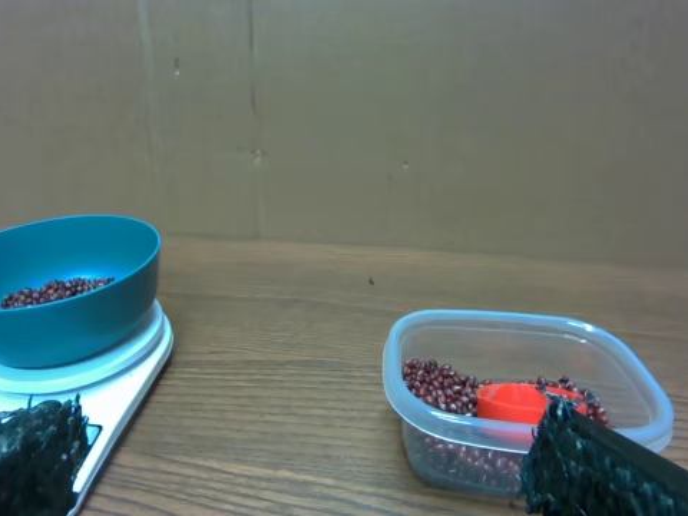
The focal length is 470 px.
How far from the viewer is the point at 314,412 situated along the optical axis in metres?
0.351

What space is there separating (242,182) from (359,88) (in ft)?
0.633

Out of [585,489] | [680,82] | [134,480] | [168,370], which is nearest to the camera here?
[585,489]

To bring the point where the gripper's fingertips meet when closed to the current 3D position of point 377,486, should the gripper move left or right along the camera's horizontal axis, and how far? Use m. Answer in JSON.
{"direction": "right", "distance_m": 0.027}

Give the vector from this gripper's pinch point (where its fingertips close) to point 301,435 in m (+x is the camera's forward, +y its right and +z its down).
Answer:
(0.235, -0.024, 0.092)

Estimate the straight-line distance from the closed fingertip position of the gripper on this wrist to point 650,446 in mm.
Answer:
231

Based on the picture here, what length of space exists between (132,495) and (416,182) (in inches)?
17.95

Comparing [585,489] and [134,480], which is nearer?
[585,489]

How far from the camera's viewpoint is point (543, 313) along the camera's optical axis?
490 millimetres

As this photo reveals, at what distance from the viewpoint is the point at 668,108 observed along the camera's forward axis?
0.538 m

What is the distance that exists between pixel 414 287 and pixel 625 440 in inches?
17.93

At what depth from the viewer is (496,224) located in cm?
60.7

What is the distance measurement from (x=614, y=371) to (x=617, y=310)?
21.5cm

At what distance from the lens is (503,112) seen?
55.4cm

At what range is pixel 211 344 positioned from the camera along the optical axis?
0.421 meters

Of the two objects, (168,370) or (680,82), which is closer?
(168,370)

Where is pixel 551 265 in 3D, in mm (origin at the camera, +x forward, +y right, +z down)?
(595, 256, 10)

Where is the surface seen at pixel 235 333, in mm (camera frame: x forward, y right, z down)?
(439, -104, 72)

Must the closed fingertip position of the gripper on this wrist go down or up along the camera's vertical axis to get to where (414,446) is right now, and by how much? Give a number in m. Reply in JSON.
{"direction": "down", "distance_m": 0.079}

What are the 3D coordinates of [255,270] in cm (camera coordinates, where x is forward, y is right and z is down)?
(56.0, -10.7, 1.5)

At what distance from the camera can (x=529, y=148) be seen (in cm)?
56.8

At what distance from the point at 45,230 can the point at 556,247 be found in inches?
22.92

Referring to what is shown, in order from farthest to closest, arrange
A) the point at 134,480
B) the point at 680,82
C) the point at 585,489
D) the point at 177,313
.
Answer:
1. the point at 680,82
2. the point at 177,313
3. the point at 134,480
4. the point at 585,489

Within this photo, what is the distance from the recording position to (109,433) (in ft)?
0.972

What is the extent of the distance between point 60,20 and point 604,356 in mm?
680

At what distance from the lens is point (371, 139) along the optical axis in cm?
58.0
